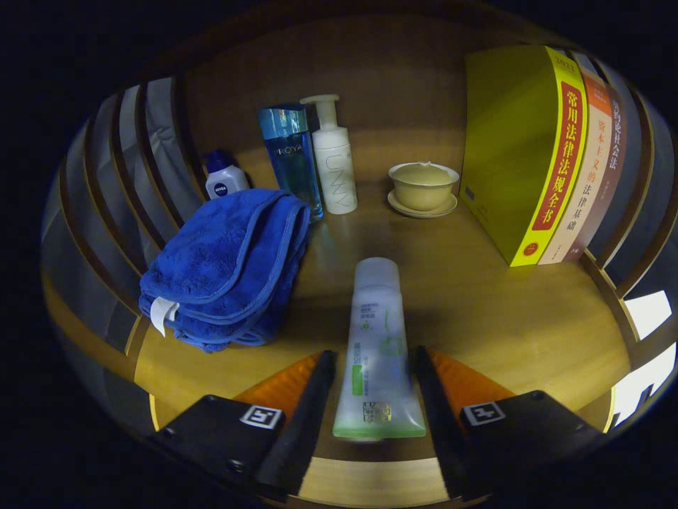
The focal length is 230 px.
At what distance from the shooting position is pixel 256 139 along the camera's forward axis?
0.364 meters

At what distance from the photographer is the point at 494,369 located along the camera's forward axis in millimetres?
153

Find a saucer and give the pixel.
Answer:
(413, 213)

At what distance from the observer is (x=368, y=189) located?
1.428ft

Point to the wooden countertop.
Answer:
(482, 311)

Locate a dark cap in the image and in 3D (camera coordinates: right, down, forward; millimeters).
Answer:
(216,161), at (-230, -193, 347)

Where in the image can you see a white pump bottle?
(333, 159)

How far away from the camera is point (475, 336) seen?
18.7 cm

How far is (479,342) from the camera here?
0.180m

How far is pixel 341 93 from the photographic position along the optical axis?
0.946 ft

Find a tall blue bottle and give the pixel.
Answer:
(291,159)

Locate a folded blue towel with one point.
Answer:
(227, 268)

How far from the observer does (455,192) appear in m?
0.394
